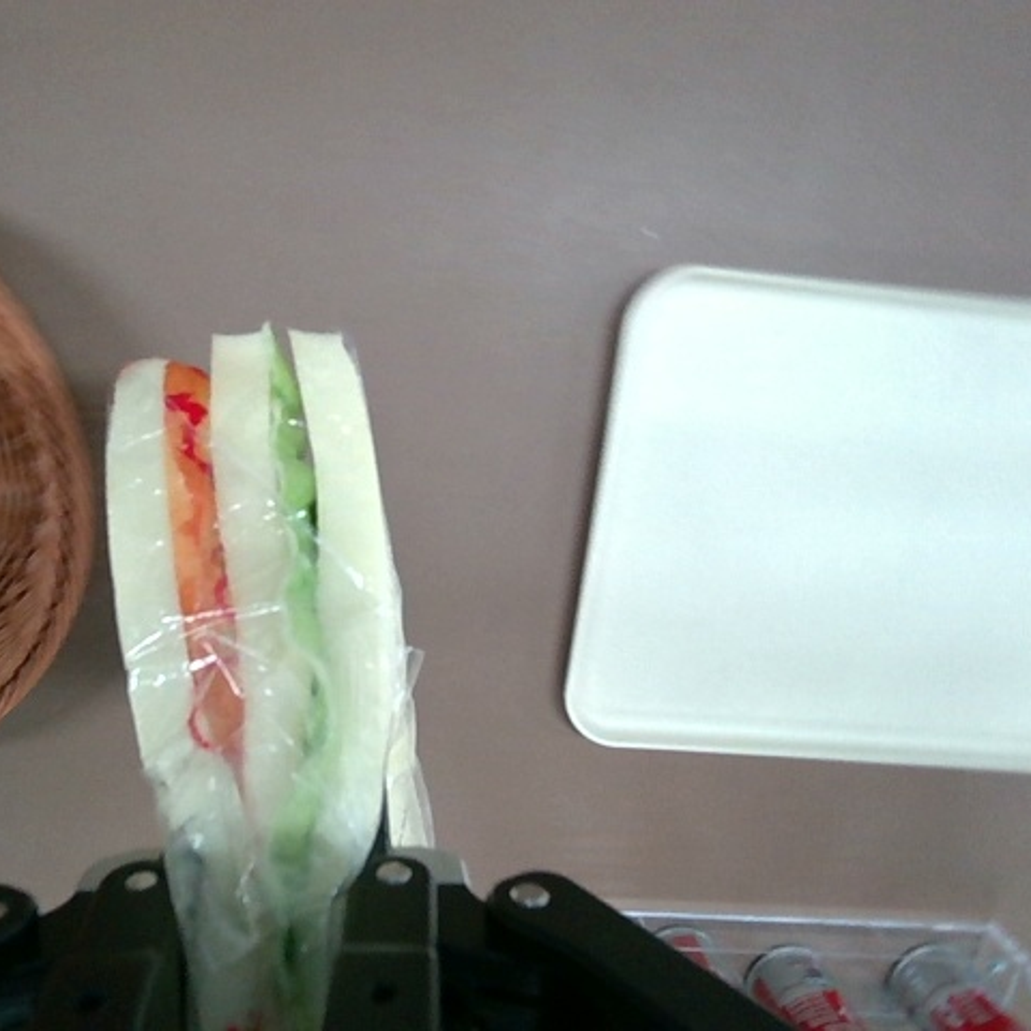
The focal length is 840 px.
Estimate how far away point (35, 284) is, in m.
0.41
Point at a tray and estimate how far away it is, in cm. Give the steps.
Pixel: (849, 516)
Opposite edges: (823, 759), (855, 285)
Apparent size = √((855 - 823)² + (759 - 285)²) = 475 px
True size ≈ 27.3 cm
Depth = focal length × true size / apparent size = 840 × 27.3 / 475 = 48.3 cm
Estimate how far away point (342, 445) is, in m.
0.13
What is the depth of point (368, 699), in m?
0.12
